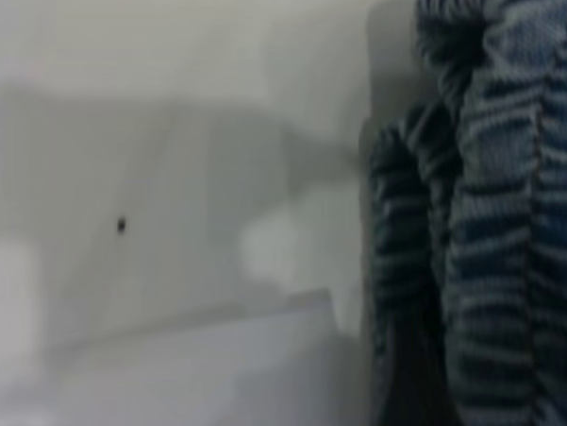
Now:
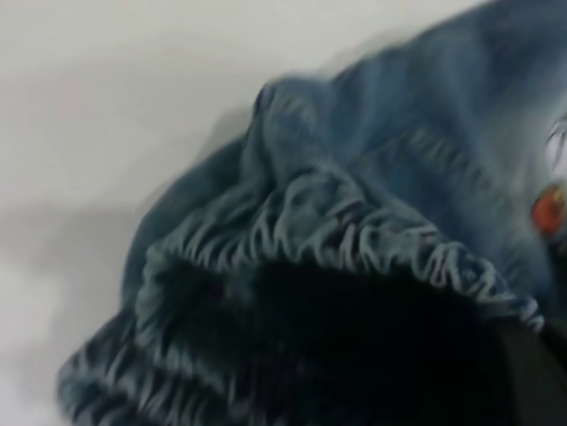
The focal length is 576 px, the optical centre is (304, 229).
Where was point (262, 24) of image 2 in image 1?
out of view
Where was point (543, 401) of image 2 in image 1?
on the gripper
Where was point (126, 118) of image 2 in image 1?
out of view
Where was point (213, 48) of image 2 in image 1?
out of view
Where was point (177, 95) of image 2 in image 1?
out of view
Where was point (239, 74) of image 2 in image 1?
out of view
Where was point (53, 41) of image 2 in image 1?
out of view
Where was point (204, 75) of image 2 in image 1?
out of view
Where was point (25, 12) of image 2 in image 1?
out of view
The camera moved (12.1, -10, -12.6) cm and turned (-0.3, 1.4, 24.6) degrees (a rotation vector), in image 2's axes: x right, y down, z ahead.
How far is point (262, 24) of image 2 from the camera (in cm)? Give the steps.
Match in image 1: out of view, so can't triangulate
Depth ≈ 31.2 cm
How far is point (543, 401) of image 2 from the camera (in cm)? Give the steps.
Match in image 1: it moves with the camera, so can't triangulate
Depth ≈ 9.2 cm
